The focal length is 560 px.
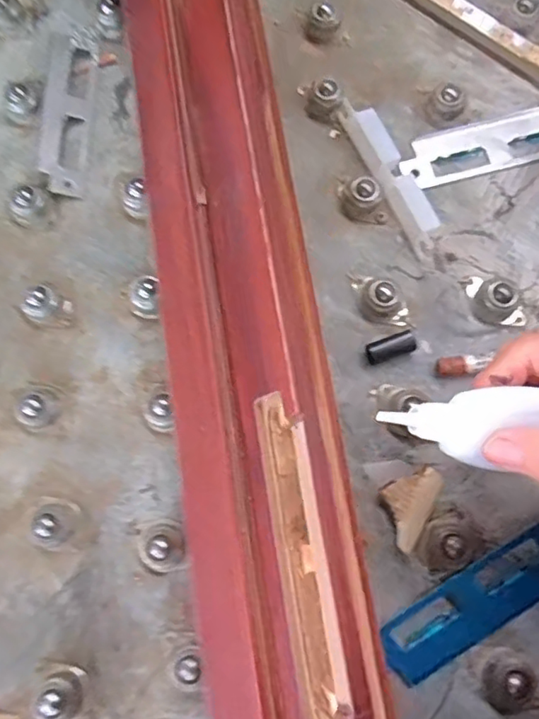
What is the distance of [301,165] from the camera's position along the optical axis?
41.5cm

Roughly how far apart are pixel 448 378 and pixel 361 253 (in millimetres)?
105

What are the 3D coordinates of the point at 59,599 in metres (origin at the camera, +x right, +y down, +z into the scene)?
(-0.129, 0.147, 0.347)

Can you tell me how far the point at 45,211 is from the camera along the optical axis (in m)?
0.405

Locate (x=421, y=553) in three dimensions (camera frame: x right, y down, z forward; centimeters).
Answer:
(9.4, 12.0, 34.9)

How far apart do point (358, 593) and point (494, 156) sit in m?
0.329

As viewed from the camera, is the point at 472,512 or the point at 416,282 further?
the point at 416,282

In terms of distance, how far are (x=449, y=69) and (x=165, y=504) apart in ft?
1.254

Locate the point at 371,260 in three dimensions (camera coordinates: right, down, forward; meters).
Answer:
(0.071, -0.069, 0.396)

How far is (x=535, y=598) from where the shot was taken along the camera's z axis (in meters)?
0.339

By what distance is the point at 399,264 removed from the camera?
0.394 metres

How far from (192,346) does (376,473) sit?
0.142 metres

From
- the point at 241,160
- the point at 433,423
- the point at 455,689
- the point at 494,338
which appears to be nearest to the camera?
the point at 433,423

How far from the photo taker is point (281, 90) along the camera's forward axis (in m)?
0.429

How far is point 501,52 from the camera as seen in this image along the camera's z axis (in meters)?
0.429

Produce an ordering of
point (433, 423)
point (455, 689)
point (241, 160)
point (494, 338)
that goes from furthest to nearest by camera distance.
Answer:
point (494, 338), point (455, 689), point (241, 160), point (433, 423)

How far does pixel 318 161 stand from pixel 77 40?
213mm

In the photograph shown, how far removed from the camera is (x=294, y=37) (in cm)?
44.0

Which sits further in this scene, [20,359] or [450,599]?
[20,359]

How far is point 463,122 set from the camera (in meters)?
0.417

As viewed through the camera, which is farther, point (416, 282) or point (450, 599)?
point (416, 282)

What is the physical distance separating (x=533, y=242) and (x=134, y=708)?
1.300ft

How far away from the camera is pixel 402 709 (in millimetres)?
327
